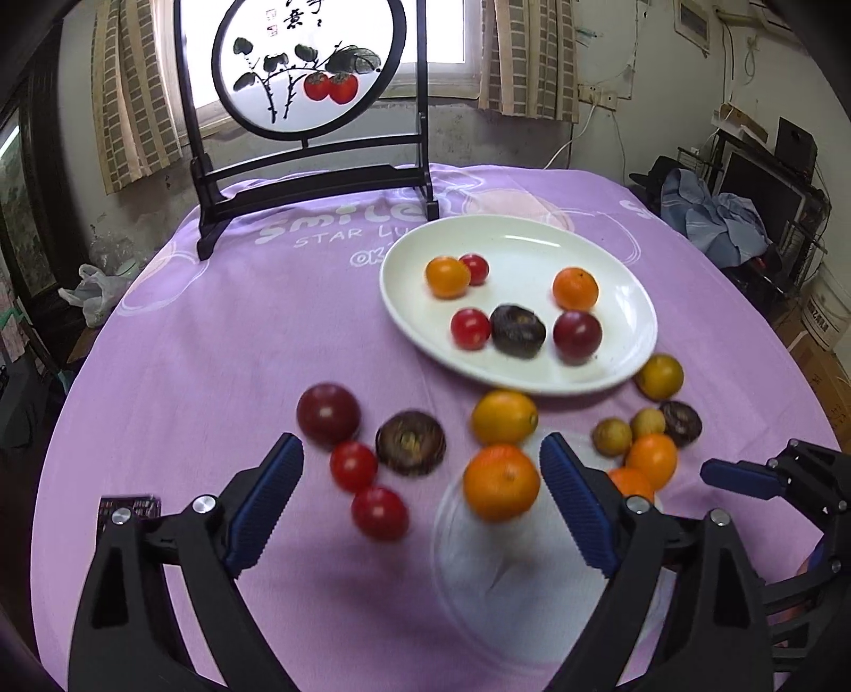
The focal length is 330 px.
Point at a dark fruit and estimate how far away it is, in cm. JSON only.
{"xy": [410, 442], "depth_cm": 18.6}
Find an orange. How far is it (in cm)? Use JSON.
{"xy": [501, 482], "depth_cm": 15.4}
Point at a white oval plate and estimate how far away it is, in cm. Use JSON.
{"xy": [627, 368], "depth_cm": 20.2}
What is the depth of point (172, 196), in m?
0.837
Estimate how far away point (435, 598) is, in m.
0.137
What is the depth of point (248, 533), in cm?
6.5
